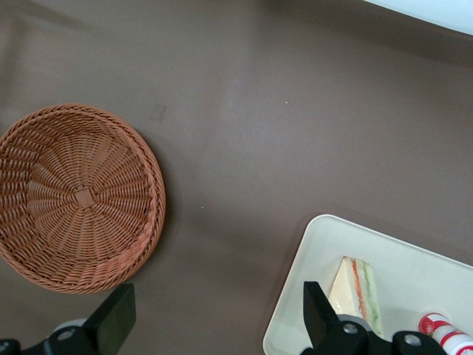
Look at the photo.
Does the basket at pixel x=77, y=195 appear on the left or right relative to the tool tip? left
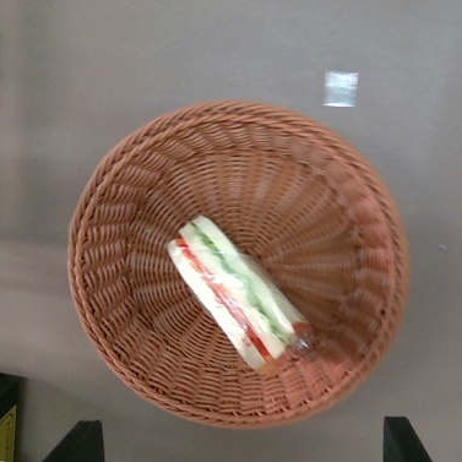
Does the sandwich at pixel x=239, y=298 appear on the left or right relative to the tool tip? left
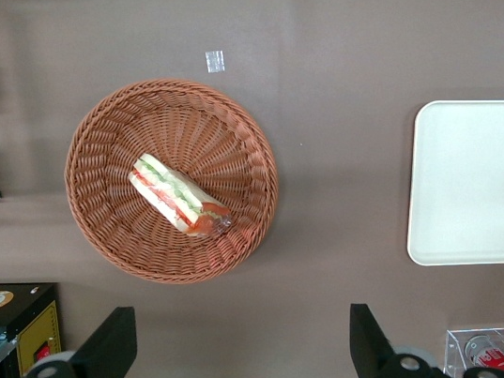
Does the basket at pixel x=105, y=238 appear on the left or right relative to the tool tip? left
